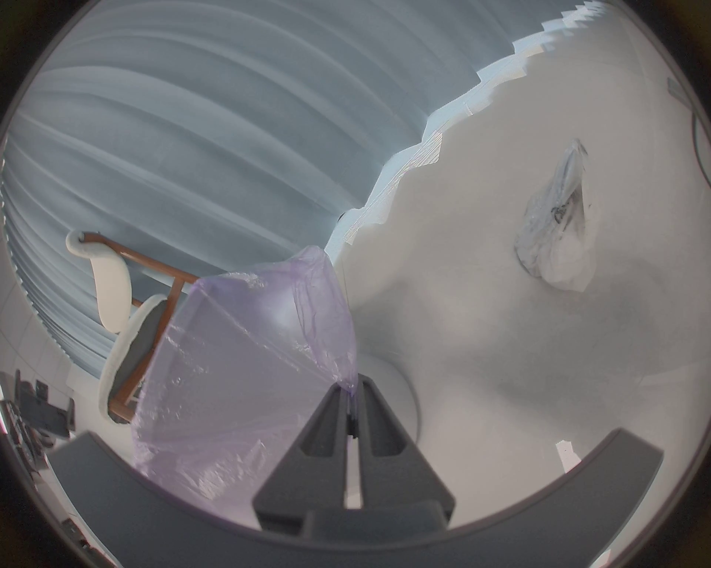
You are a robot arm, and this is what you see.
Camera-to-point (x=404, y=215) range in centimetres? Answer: 36.7 cm
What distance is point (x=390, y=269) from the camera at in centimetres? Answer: 34.5 cm
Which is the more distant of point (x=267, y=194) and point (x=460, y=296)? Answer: point (x=267, y=194)
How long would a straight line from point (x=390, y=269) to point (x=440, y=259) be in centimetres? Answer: 10.4 cm
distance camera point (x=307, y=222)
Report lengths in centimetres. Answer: 52.6 cm
